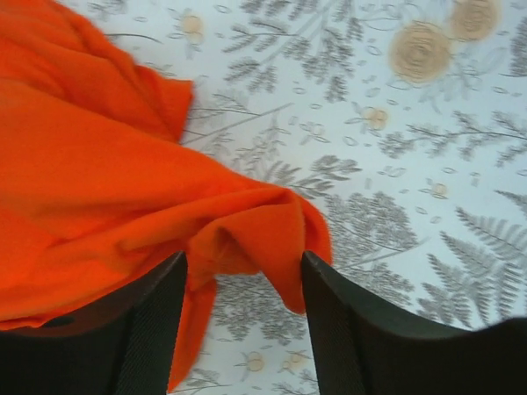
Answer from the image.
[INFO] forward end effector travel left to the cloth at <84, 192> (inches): 2
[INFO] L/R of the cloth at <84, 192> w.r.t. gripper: left
